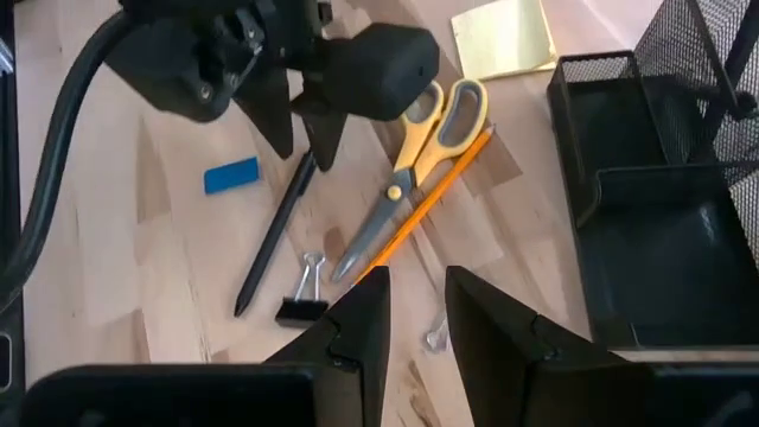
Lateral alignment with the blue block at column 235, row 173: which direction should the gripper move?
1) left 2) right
1
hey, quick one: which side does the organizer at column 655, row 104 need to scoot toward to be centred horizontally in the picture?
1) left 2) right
1
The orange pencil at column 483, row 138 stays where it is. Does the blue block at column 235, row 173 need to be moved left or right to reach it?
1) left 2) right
2
